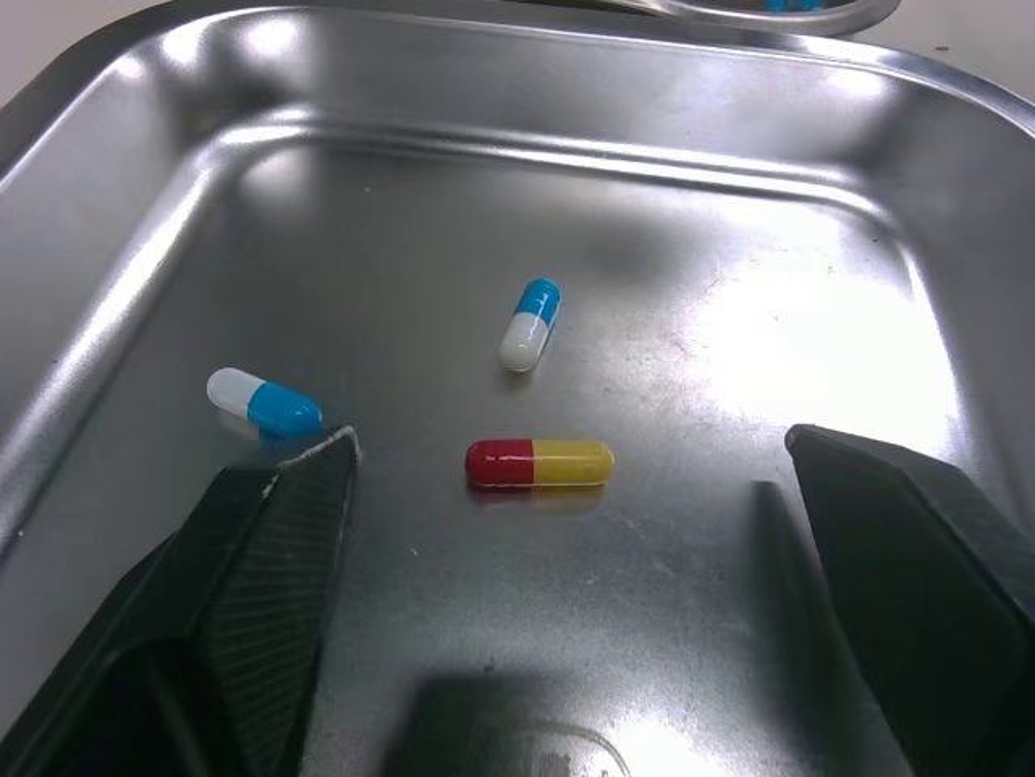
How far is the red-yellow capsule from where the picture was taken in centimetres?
Around 10.0 centimeters.
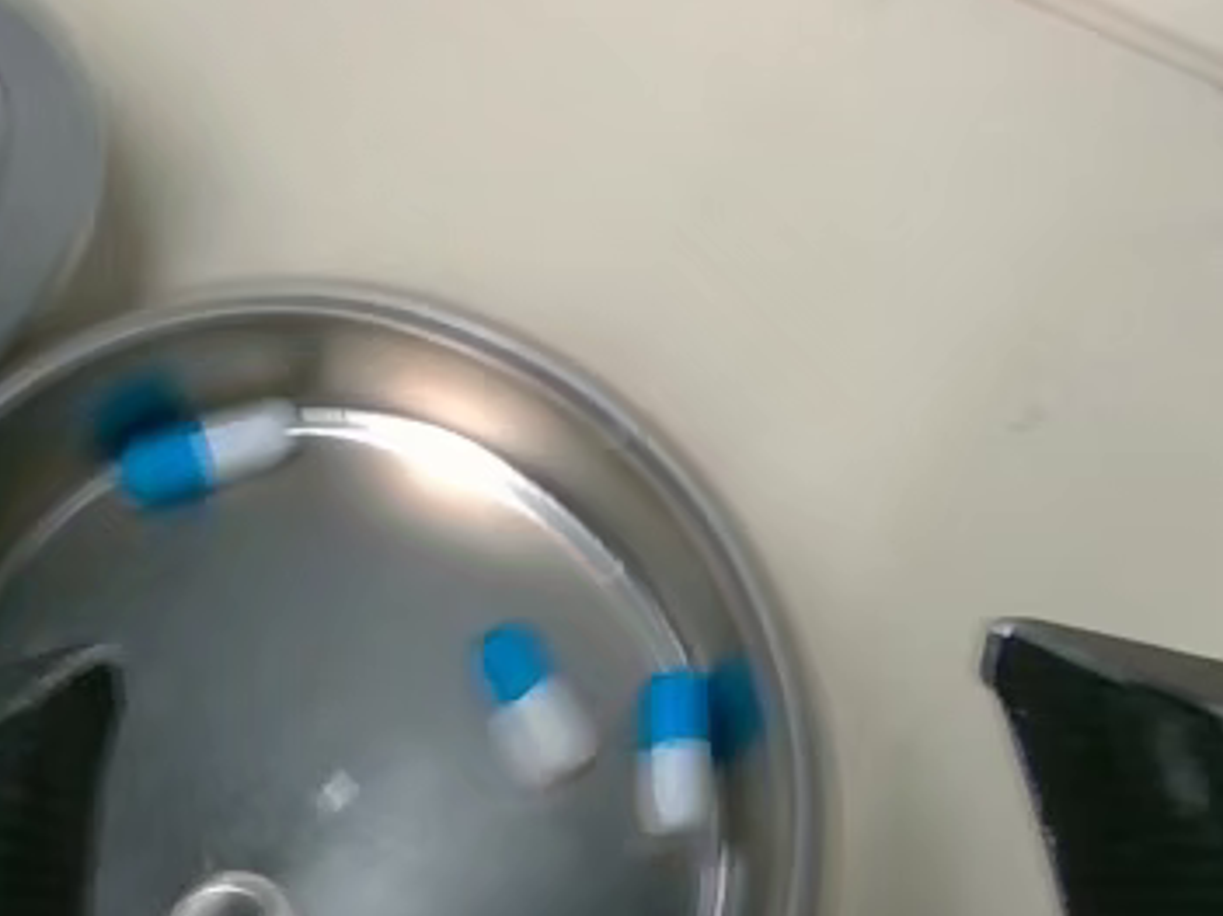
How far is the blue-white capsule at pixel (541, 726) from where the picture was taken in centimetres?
Around 16.2 centimeters.
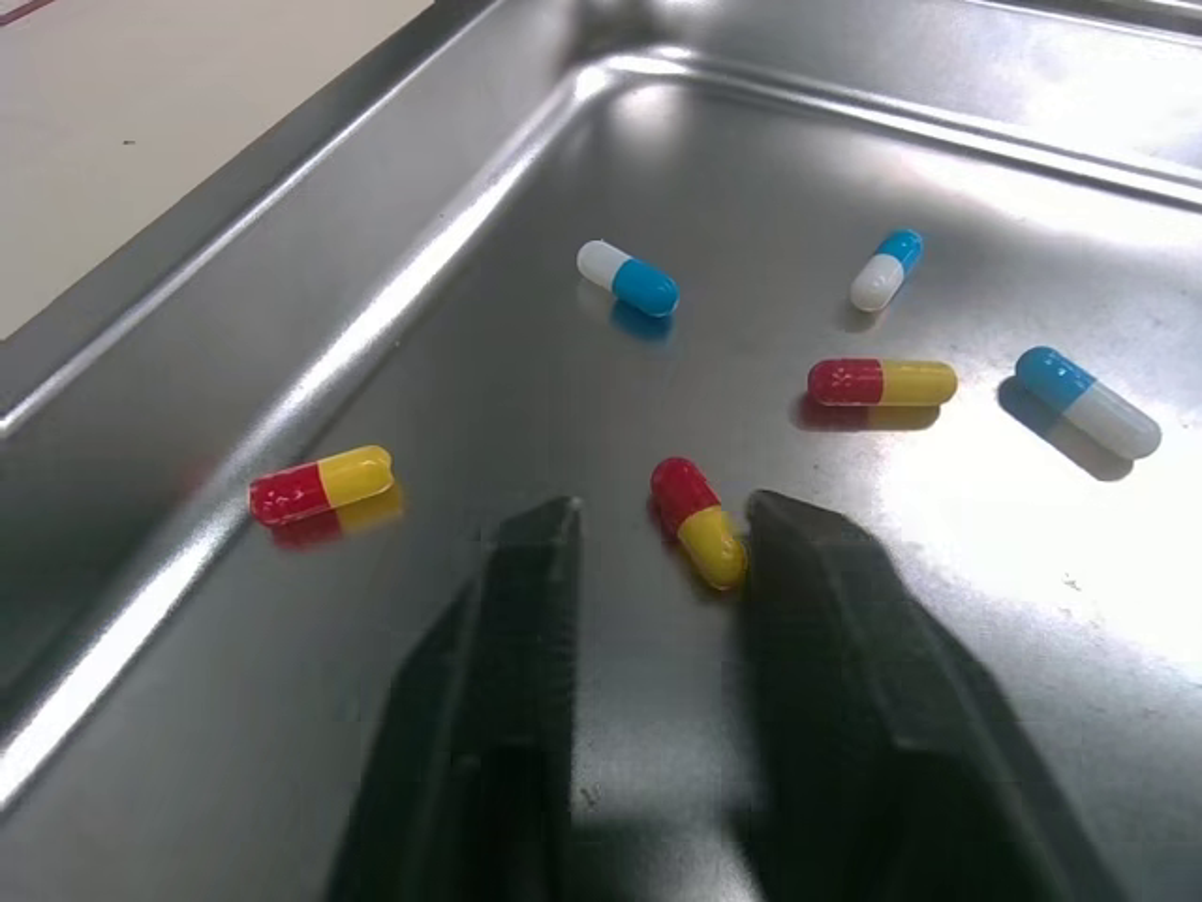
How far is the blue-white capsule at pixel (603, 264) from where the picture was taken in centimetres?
Around 13.0 centimeters.
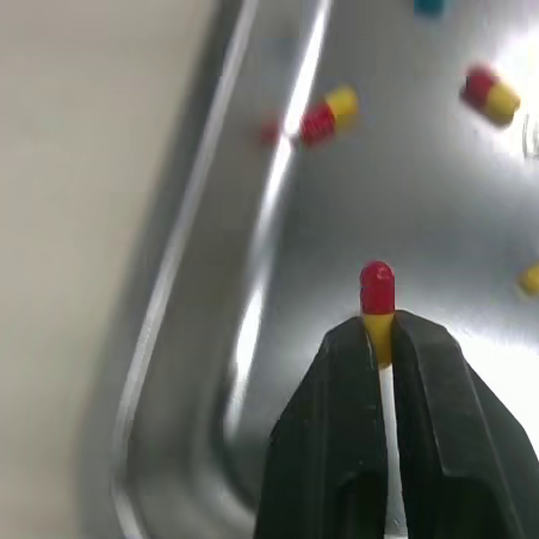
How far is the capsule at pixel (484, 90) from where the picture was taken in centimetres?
Around 14.7 centimeters.
